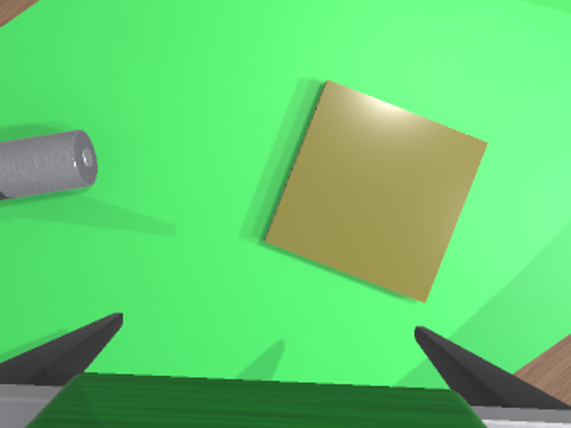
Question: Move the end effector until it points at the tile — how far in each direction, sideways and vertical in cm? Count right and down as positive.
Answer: (6.3, -4.5)

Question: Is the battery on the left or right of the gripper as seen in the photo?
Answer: left

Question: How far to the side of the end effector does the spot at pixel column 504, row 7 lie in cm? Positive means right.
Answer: 14.5

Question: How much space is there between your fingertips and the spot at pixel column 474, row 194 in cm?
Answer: 17.3

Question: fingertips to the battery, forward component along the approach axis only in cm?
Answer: 6.9

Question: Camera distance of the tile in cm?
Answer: 26.0

